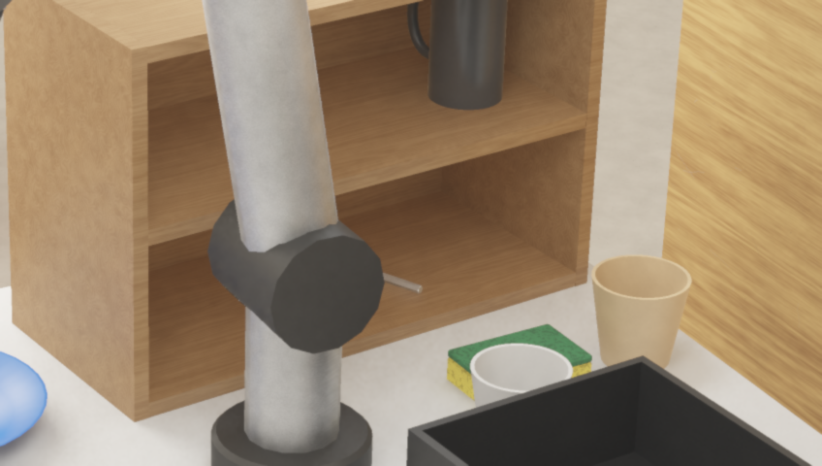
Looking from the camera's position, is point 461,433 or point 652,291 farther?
point 652,291

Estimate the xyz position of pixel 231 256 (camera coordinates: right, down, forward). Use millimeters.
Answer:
(-135, 18, 2123)

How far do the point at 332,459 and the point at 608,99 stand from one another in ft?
9.71

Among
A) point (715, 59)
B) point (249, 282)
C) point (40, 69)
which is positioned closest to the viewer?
point (249, 282)

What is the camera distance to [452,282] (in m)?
2.48

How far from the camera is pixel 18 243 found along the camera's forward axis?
7.762ft

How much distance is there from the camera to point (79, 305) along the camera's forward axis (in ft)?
7.54

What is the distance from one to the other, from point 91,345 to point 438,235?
402 mm

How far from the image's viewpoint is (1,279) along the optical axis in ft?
14.22

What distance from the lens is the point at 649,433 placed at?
2.23 m

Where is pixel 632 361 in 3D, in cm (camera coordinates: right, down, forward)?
(17.4, 10.1, 221.3)

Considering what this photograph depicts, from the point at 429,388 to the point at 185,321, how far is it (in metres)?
0.22

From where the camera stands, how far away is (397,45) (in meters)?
2.56

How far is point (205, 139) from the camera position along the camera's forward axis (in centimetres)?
236.4

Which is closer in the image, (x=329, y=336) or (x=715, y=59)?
(x=329, y=336)

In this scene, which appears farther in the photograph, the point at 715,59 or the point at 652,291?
the point at 715,59

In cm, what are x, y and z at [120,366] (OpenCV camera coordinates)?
(-23.3, 10.7, 226.5)

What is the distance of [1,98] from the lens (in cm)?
496.3

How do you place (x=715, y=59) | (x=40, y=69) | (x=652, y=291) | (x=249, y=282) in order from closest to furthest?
1. (x=249, y=282)
2. (x=40, y=69)
3. (x=652, y=291)
4. (x=715, y=59)

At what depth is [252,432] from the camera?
217.4 centimetres

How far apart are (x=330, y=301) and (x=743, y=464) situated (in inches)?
13.28

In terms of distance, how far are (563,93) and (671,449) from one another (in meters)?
0.39

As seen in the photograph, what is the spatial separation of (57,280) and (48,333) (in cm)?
5.9
